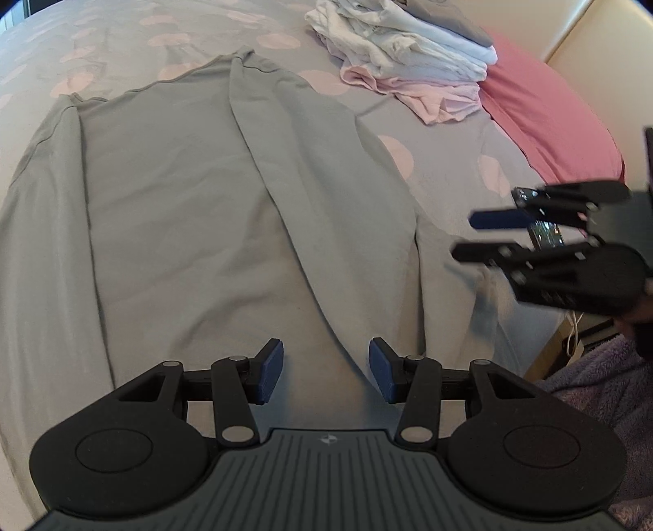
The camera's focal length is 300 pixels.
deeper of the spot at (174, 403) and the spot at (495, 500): The spot at (174, 403).
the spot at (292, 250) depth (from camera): 0.215 m.
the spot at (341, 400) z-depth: 0.180 m.
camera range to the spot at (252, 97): 0.283 m.
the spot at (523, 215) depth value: 0.197 m.
